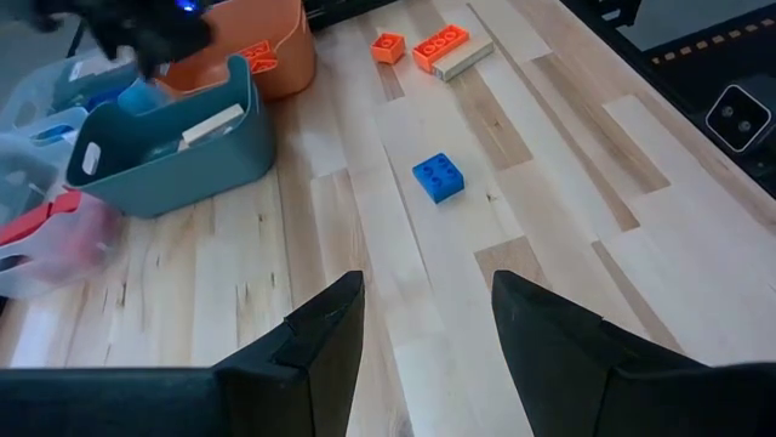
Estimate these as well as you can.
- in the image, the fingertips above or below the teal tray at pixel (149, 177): below
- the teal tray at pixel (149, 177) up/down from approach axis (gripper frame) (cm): 3.5 down
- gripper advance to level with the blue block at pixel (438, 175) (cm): 26.8
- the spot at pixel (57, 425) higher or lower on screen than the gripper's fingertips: lower
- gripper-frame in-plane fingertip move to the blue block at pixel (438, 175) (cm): 3.3 right and 3.0 down
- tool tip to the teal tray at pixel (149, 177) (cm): 38.2
